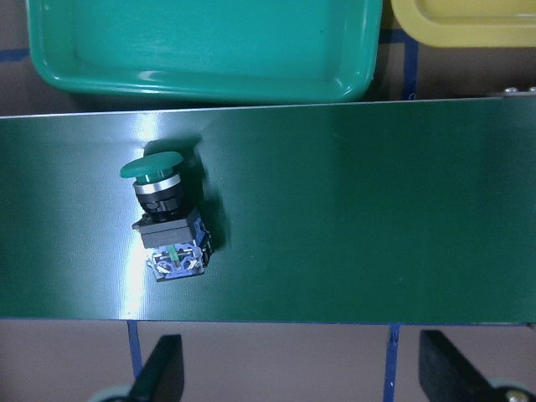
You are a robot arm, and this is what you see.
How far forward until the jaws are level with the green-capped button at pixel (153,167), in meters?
It's 0.074 meters.
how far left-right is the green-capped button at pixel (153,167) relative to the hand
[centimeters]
7.9 centimeters to the left, roughly.
